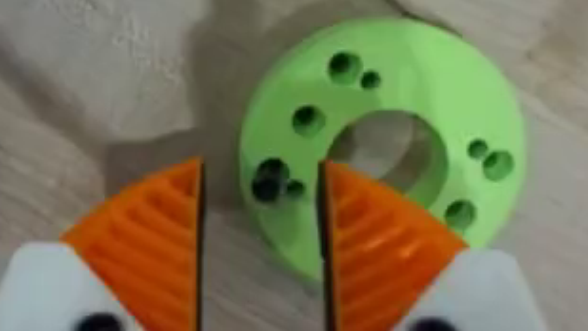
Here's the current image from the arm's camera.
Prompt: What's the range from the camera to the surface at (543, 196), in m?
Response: about 0.246m

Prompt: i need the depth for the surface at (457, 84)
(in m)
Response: about 0.207m

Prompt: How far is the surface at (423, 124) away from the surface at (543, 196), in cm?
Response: about 5.3cm

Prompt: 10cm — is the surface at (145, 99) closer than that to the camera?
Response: nope

